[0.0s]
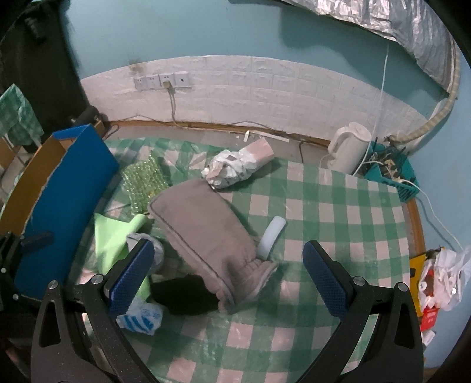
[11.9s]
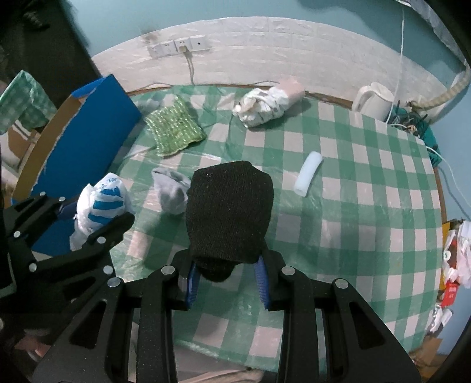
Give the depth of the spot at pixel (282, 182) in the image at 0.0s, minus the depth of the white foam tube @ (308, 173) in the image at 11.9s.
7.8 centimetres.
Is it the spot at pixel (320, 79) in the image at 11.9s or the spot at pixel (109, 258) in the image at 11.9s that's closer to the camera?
The spot at pixel (109, 258) in the image at 11.9s.
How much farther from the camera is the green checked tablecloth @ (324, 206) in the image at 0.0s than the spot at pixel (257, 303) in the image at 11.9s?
11.1 centimetres.
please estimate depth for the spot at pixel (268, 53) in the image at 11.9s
About 62.1 centimetres.
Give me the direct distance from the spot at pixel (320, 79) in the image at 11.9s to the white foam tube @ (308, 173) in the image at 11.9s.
About 73.7 centimetres.
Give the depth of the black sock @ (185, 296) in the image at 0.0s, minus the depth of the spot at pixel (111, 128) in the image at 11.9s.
-6.8 centimetres.
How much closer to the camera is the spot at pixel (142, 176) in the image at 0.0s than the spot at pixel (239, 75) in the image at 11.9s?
48.6 centimetres.
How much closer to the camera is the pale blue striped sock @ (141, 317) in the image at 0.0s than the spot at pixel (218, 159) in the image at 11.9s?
11.0 centimetres.
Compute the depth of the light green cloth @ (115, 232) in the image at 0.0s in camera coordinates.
About 24.1 centimetres.
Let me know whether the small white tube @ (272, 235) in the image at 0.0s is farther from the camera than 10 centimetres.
Yes.
